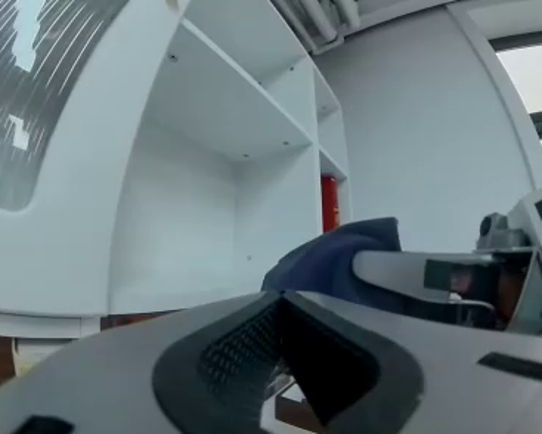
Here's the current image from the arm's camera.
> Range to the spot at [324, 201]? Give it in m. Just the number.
0.69
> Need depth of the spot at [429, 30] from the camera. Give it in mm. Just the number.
857
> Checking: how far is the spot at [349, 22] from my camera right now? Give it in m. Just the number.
0.90
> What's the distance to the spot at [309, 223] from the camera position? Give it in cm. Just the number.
49
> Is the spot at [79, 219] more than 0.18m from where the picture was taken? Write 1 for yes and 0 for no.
0
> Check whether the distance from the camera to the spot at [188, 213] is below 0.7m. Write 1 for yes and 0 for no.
1
